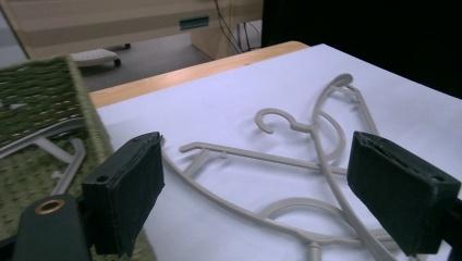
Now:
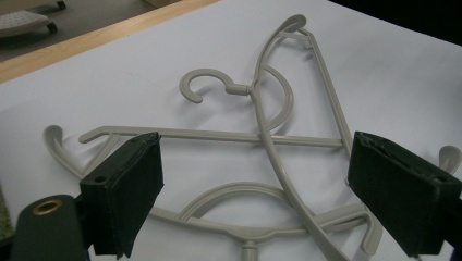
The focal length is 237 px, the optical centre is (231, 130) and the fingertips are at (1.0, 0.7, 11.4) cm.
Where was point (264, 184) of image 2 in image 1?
[324, 202]
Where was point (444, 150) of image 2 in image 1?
out of view
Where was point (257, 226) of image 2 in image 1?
[320, 233]
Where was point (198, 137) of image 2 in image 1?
[269, 159]
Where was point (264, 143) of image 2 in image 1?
[323, 170]
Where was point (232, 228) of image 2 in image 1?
[299, 231]
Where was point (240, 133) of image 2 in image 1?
[302, 160]
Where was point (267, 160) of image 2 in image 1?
[326, 184]
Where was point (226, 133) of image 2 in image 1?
[291, 159]
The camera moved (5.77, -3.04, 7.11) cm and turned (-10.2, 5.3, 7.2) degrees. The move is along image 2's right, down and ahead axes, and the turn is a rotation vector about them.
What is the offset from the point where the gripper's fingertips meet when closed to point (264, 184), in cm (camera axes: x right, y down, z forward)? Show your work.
Match in image 1: (324, 202)
Lens distortion: small
Without the rotation = (324, 202) rotated by (10.2, -5.3, -7.2) degrees = (302, 146)
Parallax in x = 302 − 264 = 38 px
Pixels from centre = 302 − 231 = 71 px
Depth = (focal length × move right − pixels from centre × move ahead) / parallax = (237 × 5.77 − 71 × 7.11) / 38 = (1367.49 − 504.81) / 38 = 862.68 / 38 = 22.7 cm
Right of the camera = (x − centre x) × depth / focal length = (264 − 231) × 22.7 / 237 = 3.2 cm
Down from the camera = (y − centre y) × depth / focal length = (184 − 130) × 22.7 / 237 = 5.2 cm
Offset = (right, down, depth) − fingertips = (3.2, 5.2, 22.7) − (1.0, 0.7, 11.4) = (2.2, 4.5, 11.3) cm
Between the fingers? no
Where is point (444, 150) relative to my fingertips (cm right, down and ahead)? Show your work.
Match in image 1: out of view, so can't triangulate
Estimated depth ≈ 25.0 cm
Right of the camera ≈ 22.7 cm
Down from the camera ≈ 2.1 cm
Offset = (right, down, depth) − fingertips = (22.7, 2.1, 25.0) − (1.0, 0.7, 11.4) = (21.7, 1.4, 13.6) cm
Between the fingers? no
